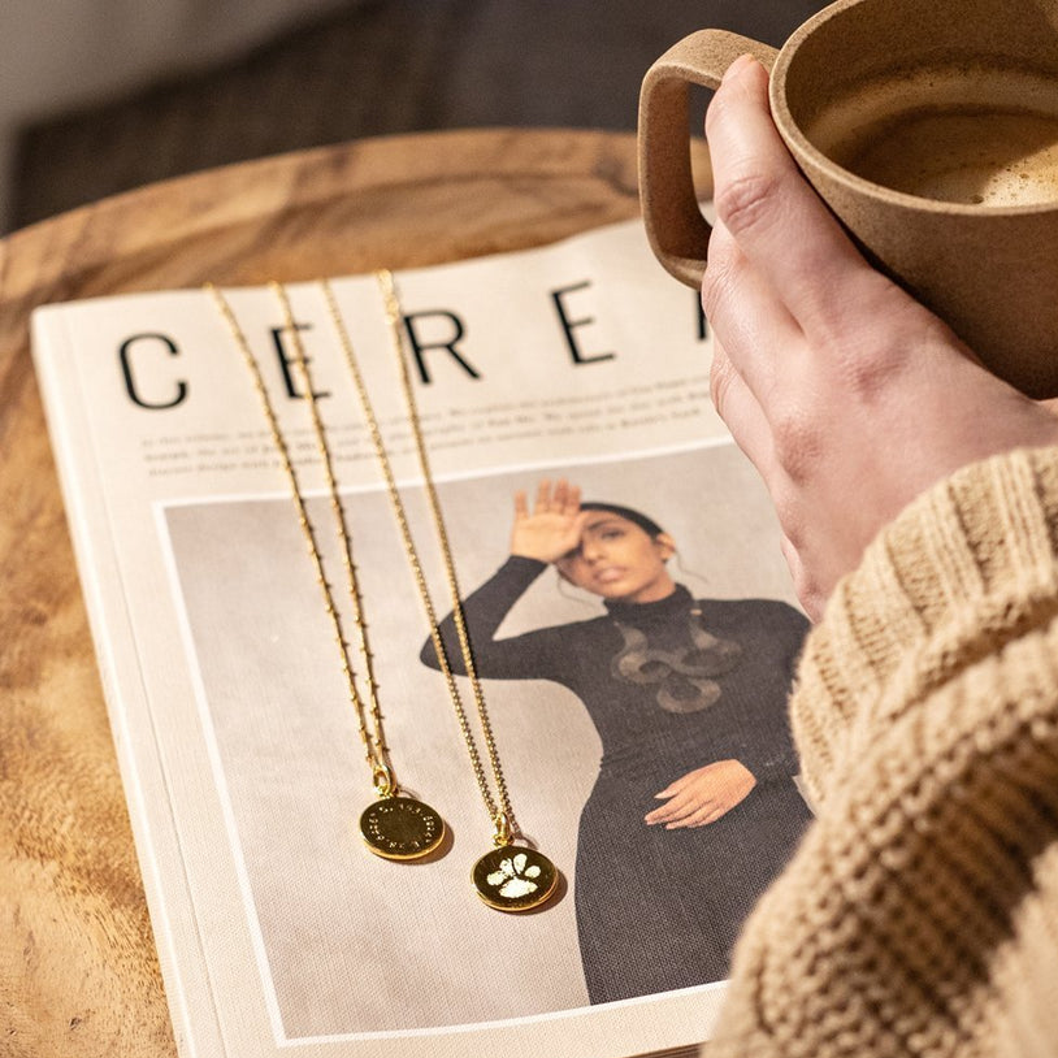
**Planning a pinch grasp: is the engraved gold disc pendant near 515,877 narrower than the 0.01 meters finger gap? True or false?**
False.

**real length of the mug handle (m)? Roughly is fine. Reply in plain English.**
Judging from the image, the mug handle is about 0.06 meters long.

